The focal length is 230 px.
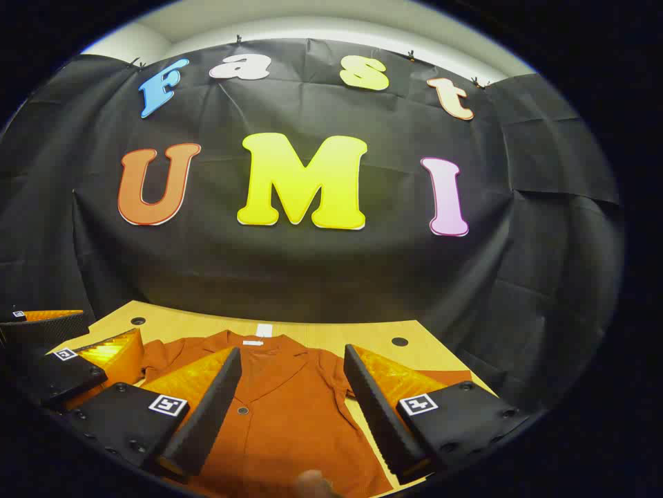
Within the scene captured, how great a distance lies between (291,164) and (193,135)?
33.2 centimetres

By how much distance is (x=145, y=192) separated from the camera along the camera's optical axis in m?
0.472

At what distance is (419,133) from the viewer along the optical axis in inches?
24.83

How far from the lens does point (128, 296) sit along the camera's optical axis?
1.831 feet

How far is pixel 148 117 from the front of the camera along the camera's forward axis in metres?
0.429

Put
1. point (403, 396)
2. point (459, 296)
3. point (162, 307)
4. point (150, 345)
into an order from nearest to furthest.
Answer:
1. point (403, 396)
2. point (150, 345)
3. point (162, 307)
4. point (459, 296)

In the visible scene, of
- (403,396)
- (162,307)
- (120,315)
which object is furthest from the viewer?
(162,307)

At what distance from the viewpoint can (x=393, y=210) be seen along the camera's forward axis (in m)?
0.628

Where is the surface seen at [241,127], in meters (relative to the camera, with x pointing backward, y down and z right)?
(-0.515, -0.404, -0.242)

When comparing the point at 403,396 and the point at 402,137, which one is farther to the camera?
the point at 402,137

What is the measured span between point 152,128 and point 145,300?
2.321ft

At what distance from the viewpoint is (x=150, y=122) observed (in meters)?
0.436

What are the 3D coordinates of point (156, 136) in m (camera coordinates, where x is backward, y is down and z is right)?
(-0.453, -0.423, -0.532)

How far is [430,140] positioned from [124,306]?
1307 mm

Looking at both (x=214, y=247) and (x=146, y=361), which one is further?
(x=214, y=247)

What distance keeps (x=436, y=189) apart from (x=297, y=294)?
584mm

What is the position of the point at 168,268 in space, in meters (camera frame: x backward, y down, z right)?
(-0.534, 0.066, -0.483)

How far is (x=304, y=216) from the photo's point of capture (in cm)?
58.1

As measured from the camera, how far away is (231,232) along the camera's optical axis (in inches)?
21.54

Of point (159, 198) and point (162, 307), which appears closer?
point (159, 198)

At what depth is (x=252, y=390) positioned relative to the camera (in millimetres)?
318

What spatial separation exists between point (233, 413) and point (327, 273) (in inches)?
18.57

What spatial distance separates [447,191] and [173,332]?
98.5cm
